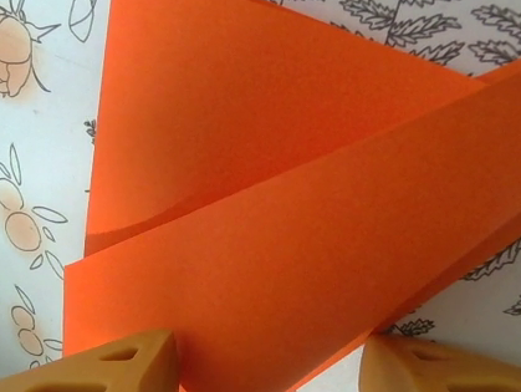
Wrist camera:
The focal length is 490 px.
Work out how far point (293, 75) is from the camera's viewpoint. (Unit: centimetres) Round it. 8 cm
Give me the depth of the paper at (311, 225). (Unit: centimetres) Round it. 8 cm
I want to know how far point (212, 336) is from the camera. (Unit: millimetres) 91 mm
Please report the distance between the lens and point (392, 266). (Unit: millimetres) 75 mm
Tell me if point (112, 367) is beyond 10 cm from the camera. no
